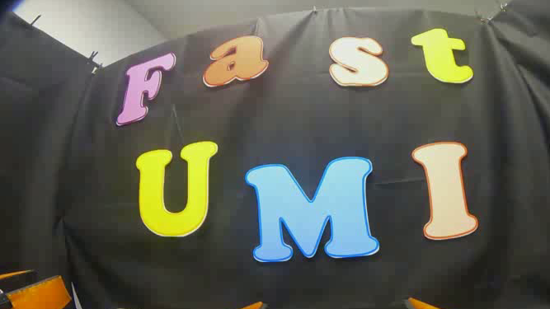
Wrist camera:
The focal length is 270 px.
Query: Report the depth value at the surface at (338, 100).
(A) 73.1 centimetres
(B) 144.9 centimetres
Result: A
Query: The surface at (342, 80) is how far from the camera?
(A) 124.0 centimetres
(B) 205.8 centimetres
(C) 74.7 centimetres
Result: C
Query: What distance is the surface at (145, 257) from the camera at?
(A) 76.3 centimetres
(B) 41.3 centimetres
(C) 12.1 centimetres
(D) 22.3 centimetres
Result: A
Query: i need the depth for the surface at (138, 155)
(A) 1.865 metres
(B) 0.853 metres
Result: B
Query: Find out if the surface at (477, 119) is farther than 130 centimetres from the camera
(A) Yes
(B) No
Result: B
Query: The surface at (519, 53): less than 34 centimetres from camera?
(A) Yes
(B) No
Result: B
